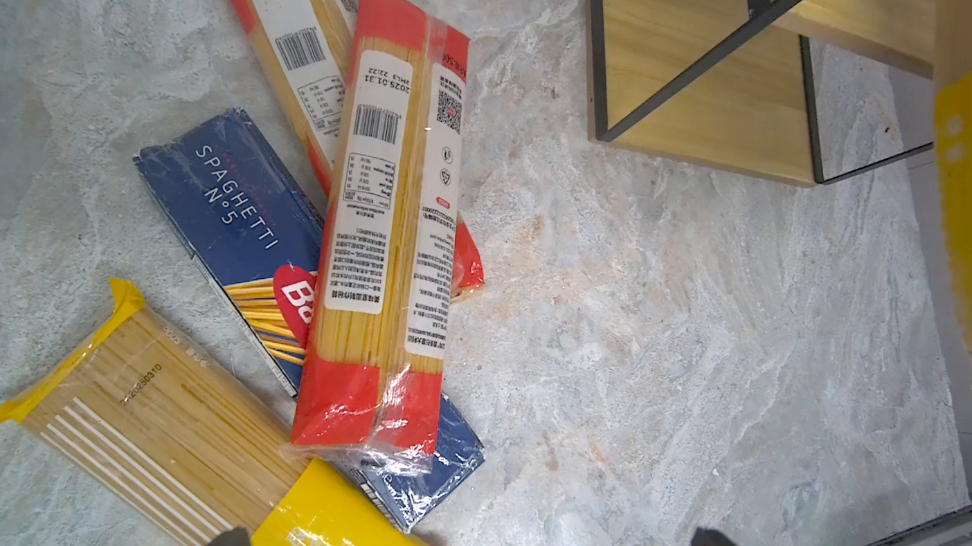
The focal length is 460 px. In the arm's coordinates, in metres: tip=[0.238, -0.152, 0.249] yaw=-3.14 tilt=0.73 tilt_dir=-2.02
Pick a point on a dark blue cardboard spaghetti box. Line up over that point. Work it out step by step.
Dark blue cardboard spaghetti box: pixel (241, 213)
Spot straight below the gripper: (357, 431)
Gap right in the picture ≈ -0.072 m
Gap up in the picture ≈ 0.119 m
Picture right, in the arm's axes = (cos(yaw), sin(yaw)) = (cos(-3.14), sin(-3.14)) = (-1.000, -0.002)
Picture up, in the arm's axes = (-sin(yaw), cos(yaw)) = (0.002, -1.000)
Move = gap right × picture right + gap up × picture up = -0.072 × (-1.000, -0.002) + 0.119 × (0.002, -1.000) = (0.072, -0.119) m
Goal = tip + move = (0.238, -0.152) + (0.072, -0.119) = (0.310, -0.271) m
Length of the move = √(0.072² + (-0.119)²) = 0.139 m
Lined up to begin with (within 0.02 m)? 0.139 ≥ 0.02, so no
